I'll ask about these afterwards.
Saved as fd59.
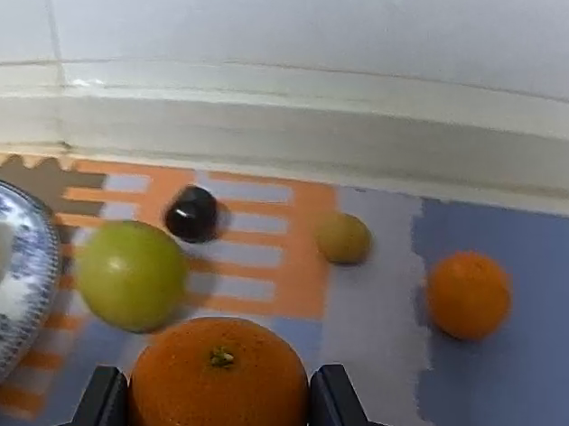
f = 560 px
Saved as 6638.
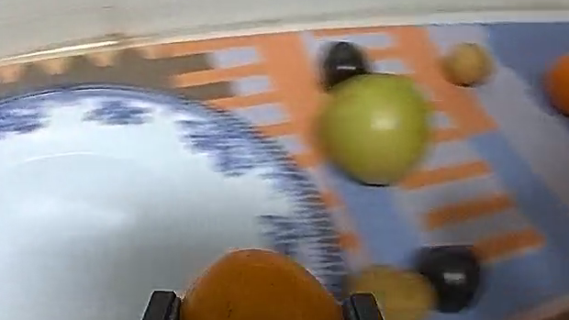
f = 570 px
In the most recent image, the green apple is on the right.
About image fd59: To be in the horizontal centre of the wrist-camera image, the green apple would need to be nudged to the right.
